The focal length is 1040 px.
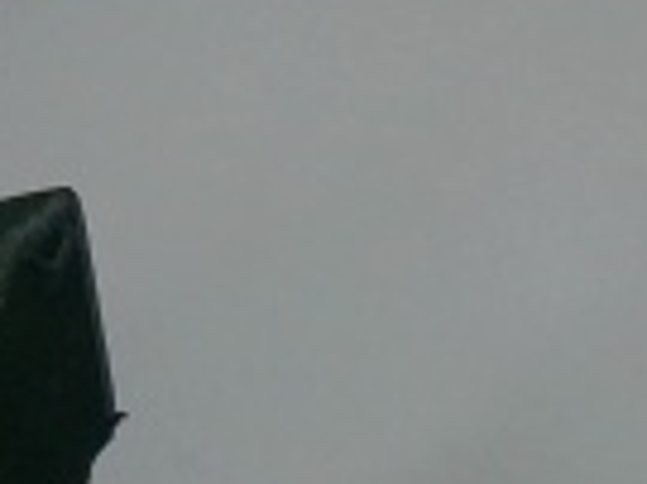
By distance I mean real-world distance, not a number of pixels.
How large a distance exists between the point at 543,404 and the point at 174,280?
0.099m

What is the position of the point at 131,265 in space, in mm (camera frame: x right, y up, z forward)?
(-44, -6, 261)

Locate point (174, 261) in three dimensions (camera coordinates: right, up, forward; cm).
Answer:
(-3.3, -0.5, 25.7)

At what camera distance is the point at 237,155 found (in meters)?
0.283

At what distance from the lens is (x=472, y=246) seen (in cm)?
22.9

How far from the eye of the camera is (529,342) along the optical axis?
20.3 cm

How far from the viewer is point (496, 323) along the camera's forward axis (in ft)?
0.687

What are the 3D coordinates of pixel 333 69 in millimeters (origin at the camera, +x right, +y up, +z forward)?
(4, 49, 303)

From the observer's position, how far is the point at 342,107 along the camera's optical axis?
28.6cm

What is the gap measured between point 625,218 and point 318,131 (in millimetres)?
93

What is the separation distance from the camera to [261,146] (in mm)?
284

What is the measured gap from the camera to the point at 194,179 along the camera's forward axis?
281mm

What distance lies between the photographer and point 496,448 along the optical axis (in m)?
0.186

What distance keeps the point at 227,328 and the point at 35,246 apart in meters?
0.151

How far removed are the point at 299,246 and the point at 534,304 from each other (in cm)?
6.1

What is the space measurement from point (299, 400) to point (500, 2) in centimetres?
15.0

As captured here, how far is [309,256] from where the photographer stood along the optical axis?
244 millimetres
